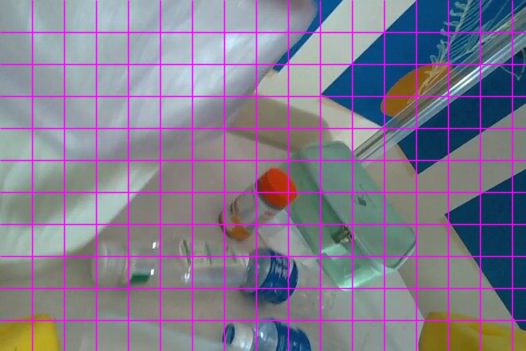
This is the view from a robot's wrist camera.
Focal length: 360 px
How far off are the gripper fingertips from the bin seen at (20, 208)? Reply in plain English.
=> About 17.9 cm.
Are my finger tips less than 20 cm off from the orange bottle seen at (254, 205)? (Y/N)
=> N
